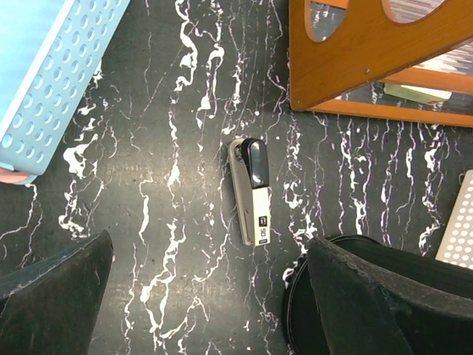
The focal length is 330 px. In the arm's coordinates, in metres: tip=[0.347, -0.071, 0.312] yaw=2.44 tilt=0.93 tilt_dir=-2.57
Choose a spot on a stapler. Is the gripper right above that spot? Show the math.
Stapler: at (247, 152)
Where the gripper would land: (128, 212)
Error right in the image ≈ 0.139 m
Error up in the image ≈ 0.077 m
Image right, in the arm's axes = (cos(yaw), sin(yaw)) = (cos(2.44), sin(2.44)) = (-0.764, 0.645)
Image up, in the arm's axes = (-sin(yaw), cos(yaw)) = (-0.645, -0.764)
Move = error right · image right + error up · image up = 0.139 · (-0.764, 0.645) + 0.077 · (-0.645, -0.764) = (-0.156, 0.031) m
New position = tip + move = (0.347, -0.071) + (-0.156, 0.031) = (0.191, -0.040) m
Length of the move = √((-0.156)² + 0.031²) = 0.159 m
Lined up (within 0.02 m)? 0.159 ≥ 0.02, so no
